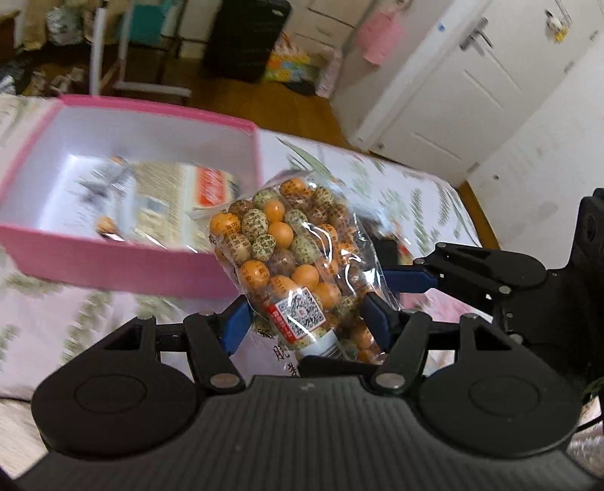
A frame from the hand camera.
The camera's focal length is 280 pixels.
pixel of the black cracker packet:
Not in this picture.
closer one (the spot at 241,216, the white door):
spot at 241,216
depth to the open pink box near 113,261 (centimeters):
21
